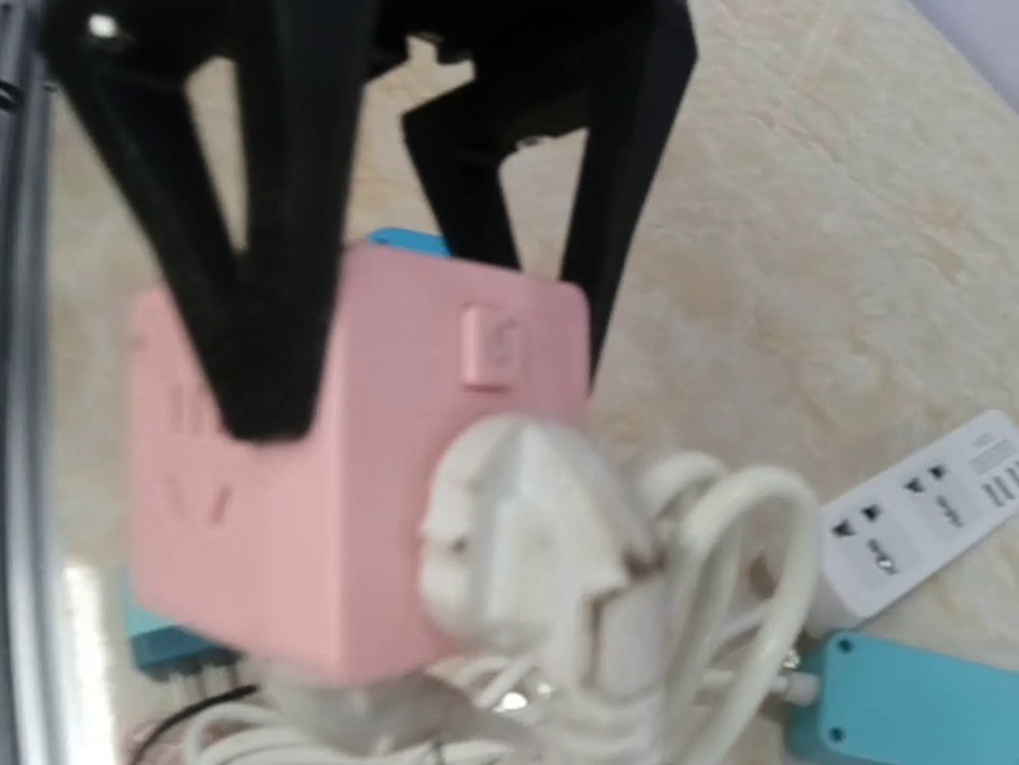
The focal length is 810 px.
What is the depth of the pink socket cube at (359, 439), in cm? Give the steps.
Actual size ≈ 5.7 cm
Edge pixels: (359, 244), (359, 684)
Size in pixels = 684 - 244 = 440 px
Distance = focal length · actual size / size in pixels = 810 · 5.7 / 440 = 10.5 cm
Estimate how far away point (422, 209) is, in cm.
44.2
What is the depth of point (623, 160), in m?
0.143
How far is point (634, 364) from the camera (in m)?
0.401
